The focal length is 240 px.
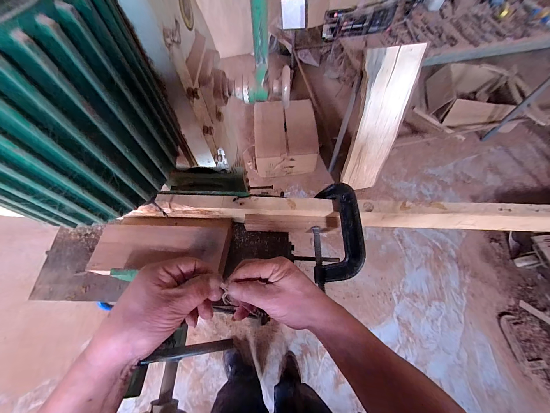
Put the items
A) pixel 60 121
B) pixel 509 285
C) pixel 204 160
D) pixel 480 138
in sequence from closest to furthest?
pixel 60 121
pixel 204 160
pixel 509 285
pixel 480 138

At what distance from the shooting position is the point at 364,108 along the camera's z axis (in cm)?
109.3

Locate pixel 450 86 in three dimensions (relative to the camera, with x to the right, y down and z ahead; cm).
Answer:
(119.4, -81.7, 161.1)

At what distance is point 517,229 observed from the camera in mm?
529

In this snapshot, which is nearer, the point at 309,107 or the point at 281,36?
the point at 309,107

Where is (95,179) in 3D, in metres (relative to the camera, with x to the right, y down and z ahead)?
(-0.165, -0.025, 0.217)

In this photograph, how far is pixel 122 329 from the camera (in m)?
0.211

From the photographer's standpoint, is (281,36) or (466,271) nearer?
(466,271)

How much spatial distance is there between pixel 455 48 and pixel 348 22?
1.475ft

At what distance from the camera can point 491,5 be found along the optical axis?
106.4 centimetres

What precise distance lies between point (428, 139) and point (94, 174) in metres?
1.926

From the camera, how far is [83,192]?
0.722ft

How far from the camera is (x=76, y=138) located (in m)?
0.187

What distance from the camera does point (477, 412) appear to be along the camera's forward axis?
1032 mm

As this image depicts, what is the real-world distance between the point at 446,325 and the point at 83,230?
5.090 ft

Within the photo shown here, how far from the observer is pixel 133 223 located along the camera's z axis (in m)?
0.532

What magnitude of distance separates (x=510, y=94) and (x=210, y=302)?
223.3 cm

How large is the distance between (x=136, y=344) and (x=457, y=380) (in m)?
1.458

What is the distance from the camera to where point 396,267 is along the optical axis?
4.305 ft

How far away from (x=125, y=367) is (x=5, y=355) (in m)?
1.769

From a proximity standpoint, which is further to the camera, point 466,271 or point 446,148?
point 446,148

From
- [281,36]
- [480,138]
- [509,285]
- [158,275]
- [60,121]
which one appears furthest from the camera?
[281,36]

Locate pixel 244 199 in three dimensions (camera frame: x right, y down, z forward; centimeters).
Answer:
(-6.3, -1.4, 49.2)
